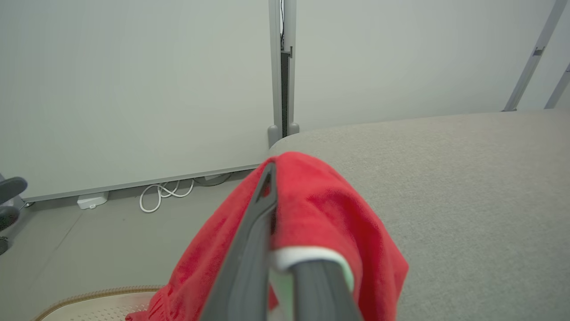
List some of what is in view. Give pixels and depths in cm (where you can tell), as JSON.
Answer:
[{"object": "seat", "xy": [467, 187], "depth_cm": 30.6}, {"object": "red shorts", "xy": [325, 214]}]

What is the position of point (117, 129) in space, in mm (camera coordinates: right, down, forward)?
(-526, -91, 677)

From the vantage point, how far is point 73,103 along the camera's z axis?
0.606 metres

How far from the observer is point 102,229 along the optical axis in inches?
27.84

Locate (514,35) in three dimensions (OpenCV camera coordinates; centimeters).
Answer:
(89.5, -47.7, 77.6)

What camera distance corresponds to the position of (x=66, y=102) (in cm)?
60.0

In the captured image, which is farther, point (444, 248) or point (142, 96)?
point (142, 96)

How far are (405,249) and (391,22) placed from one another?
71.6 cm

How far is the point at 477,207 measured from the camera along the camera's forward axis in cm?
27.5

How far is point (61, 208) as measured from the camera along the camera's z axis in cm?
78.5

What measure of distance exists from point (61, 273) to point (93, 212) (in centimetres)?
24.0

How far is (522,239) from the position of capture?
0.235 meters

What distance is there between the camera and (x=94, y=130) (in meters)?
0.662

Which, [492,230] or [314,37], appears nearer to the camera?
[492,230]

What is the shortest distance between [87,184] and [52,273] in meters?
0.297

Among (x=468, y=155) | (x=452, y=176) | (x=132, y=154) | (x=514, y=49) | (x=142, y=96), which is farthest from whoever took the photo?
(x=514, y=49)

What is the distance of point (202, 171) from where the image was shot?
83.3 cm

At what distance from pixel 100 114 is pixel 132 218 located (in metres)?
0.361
